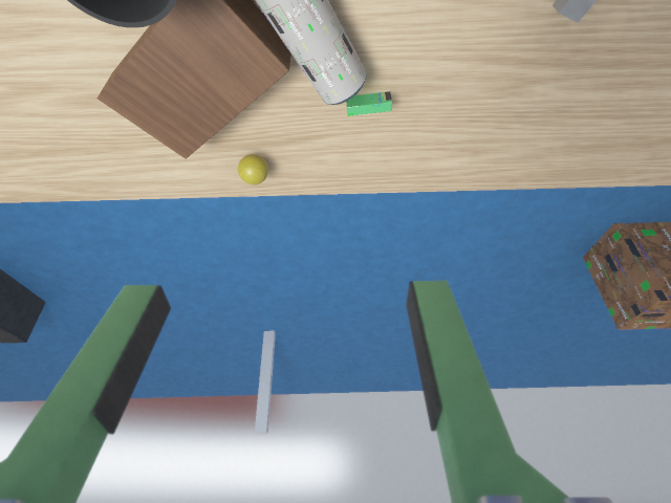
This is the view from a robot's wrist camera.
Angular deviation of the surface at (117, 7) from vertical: 2°
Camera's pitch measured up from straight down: 55°
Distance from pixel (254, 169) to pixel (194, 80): 13.4 centimetres
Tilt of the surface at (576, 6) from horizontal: 0°
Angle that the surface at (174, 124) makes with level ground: 0°
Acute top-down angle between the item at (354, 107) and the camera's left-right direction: 7°
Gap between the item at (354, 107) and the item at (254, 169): 12.6 centimetres
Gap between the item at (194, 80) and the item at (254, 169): 5.7 centimetres
